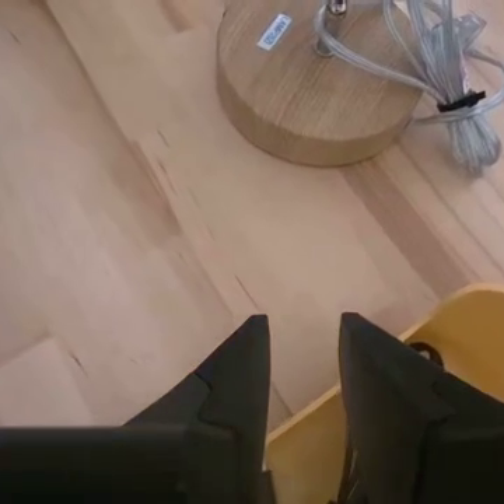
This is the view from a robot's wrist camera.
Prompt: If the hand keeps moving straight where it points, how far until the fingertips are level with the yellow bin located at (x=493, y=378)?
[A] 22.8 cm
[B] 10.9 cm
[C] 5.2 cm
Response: B

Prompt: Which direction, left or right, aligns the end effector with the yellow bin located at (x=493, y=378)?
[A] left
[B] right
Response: B

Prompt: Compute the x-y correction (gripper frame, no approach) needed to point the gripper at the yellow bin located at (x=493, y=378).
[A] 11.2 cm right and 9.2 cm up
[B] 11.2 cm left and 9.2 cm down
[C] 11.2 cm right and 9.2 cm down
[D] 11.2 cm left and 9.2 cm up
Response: C

